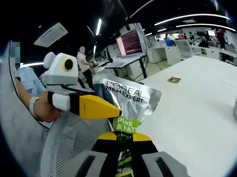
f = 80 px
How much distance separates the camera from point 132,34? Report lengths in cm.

57.0 centimetres.

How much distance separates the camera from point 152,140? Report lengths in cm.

16.4 centimetres.

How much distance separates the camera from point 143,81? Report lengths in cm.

48.2 centimetres.

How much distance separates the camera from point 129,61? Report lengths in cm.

57.4 centimetres.

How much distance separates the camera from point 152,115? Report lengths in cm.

23.9 centimetres.

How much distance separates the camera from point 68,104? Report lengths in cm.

9.3 centimetres.

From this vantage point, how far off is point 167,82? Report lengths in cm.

37.2 centimetres.

